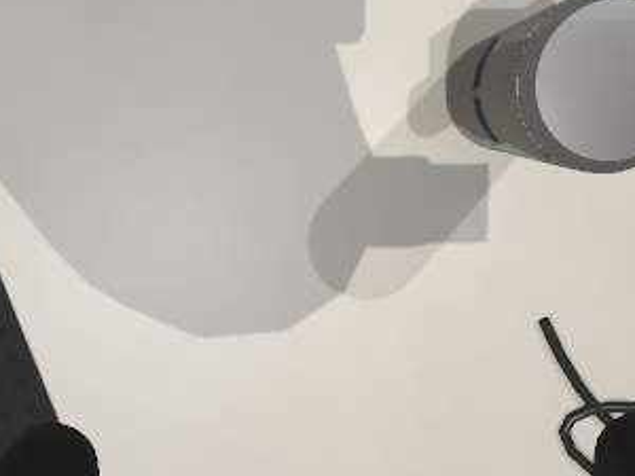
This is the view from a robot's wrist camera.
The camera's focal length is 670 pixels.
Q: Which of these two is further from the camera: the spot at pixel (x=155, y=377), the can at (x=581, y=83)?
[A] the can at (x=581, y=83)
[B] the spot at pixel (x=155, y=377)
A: [B] the spot at pixel (x=155, y=377)
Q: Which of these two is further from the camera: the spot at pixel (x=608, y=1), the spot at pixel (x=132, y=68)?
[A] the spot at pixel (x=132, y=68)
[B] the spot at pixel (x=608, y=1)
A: [A] the spot at pixel (x=132, y=68)
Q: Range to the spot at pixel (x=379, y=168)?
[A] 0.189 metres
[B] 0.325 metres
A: [B] 0.325 metres
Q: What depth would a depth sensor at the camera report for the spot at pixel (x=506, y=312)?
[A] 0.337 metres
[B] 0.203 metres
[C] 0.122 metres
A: [A] 0.337 metres
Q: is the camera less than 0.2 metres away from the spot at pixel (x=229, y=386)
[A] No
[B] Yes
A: [A] No
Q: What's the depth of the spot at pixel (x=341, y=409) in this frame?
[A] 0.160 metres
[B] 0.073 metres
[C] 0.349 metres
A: [C] 0.349 metres
